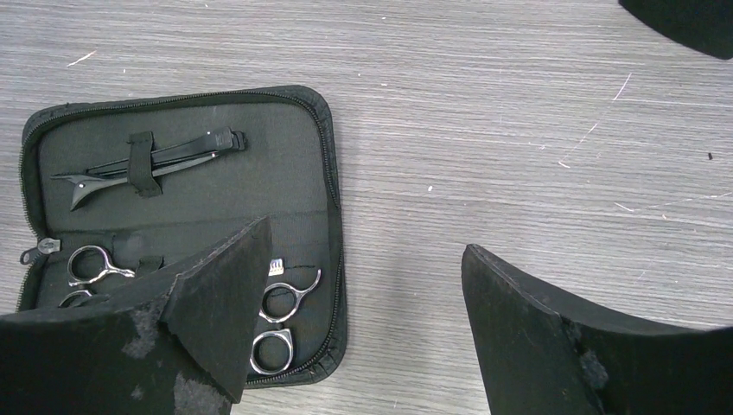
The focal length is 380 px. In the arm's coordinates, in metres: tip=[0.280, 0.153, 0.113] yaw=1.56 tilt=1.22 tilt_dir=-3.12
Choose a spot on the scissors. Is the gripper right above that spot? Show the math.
Scissors: pixel (281, 335)
Going straight down, the gripper lands at: (376, 285)
Gap right in the image ≈ -0.058 m
Gap up in the image ≈ -0.032 m
Image right, in the arm's axes = (cos(yaw), sin(yaw)) = (cos(1.56), sin(1.56)) = (0.011, 1.000)
Image up, in the arm's axes = (-sin(yaw), cos(yaw)) = (-1.000, 0.011)
Move = gap right * image right + gap up * image up = -0.058 * (0.011, 1.000) + (-0.032) * (-1.000, 0.011) = (0.031, -0.058) m
Target = tip + move = (0.280, 0.153) + (0.031, -0.058) = (0.311, 0.095) m
Distance to move = sqrt(0.031^2 + (-0.058)^2) = 0.066 m
Lined up (within 0.02 m)? 0.066 >= 0.02, so no
